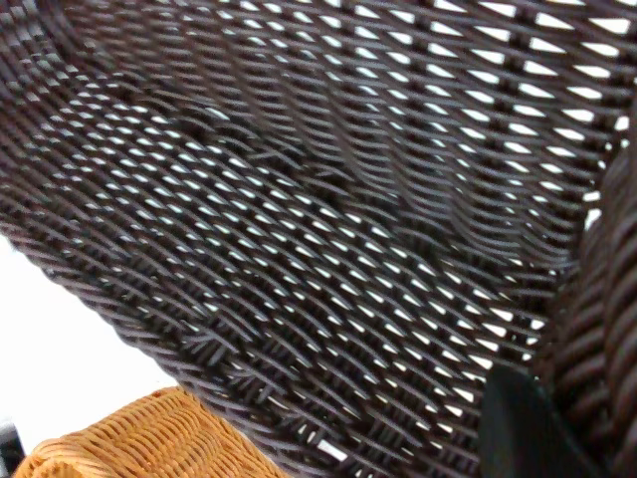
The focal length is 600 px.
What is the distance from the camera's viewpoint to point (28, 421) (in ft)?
3.177
